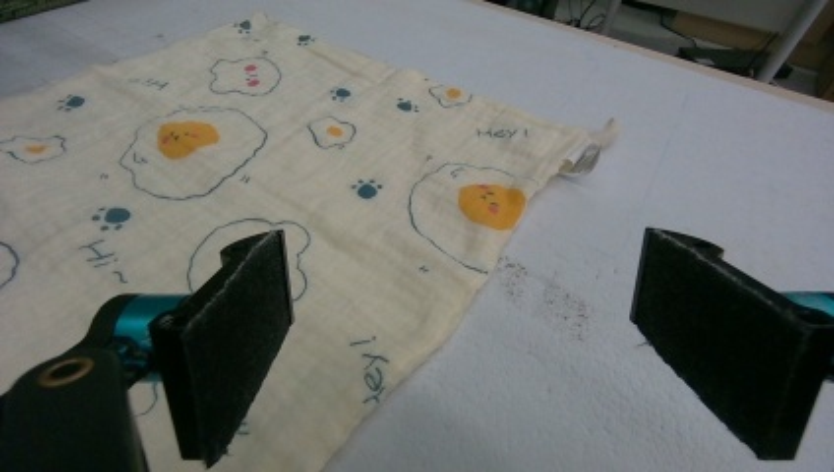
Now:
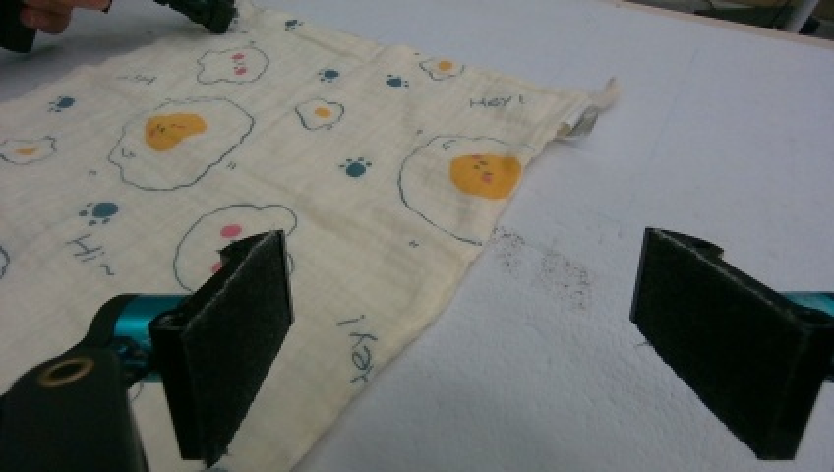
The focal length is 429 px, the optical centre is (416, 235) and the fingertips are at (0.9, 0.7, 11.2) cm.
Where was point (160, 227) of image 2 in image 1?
[173, 236]
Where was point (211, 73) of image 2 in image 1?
[224, 83]
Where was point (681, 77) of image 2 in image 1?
[674, 122]
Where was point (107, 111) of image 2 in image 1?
[118, 113]
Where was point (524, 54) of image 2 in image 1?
[528, 87]
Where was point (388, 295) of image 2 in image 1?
[399, 319]
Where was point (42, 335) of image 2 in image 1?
[54, 340]
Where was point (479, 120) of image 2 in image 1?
[486, 150]
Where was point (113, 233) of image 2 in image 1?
[126, 239]
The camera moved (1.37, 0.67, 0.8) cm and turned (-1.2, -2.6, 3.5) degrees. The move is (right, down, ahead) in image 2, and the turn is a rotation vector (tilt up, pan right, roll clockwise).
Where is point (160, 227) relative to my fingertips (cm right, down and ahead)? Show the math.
In image 1: (173, 236)
Lens distortion: small
Without the rotation = (173, 236) rotated by (1.2, 2.6, -3.5) degrees = (198, 241)
Disparity in x = 198 - 160 = 38 px
Pixels from centre = 198 - 416 = -218 px
Depth = (focal length * move right - pixels from centre * move ahead) / disparity = (429 * 1.37 - (-218) * 0.8) / 38 = (587.73 - (-174.4)) / 38 = 762.13 / 38 = 20.1 cm
Right of the camera = (x - centre x) * depth / focal length = (160 - 416) * 20.1 / 429 = -12.0 cm
Down from the camera = (y - centre y) * depth / focal length = (227 - 235) * 20.1 / 429 = -0.4 cm
Offset = (right, down, depth) - fingertips = (-12.0, -0.4, 20.1) - (0.9, 0.7, 11.2) = (-12.9, -1.1, 8.9) cm
Is that point where the fingertips would close? no
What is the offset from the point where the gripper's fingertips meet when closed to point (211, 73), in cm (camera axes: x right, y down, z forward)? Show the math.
In image 1: (224, 83)
Lens distortion: small
Without the rotation = (224, 83) rotated by (1.2, 2.6, -3.5) degrees = (237, 87)
Disparity in x = 237 - 211 = 26 px
Pixels from centre = 237 - 416 = -179 px
Depth = (focal length * move right - pixels from centre * move ahead) / disparity = (429 * 1.37 - (-179) * 0.8) / 26 = (587.73 - (-143.2)) / 26 = 730.93 / 26 = 28.1 cm
Right of the camera = (x - centre x) * depth / focal length = (211 - 416) * 28.1 / 429 = -13.4 cm
Down from the camera = (y - centre y) * depth / focal length = (73 - 235) * 28.1 / 429 = -10.6 cm
Offset = (right, down, depth) - fingertips = (-13.4, -10.6, 28.1) - (0.9, 0.7, 11.2) = (-14.3, -11.3, 16.9) cm
Is that point where the fingertips would close? no
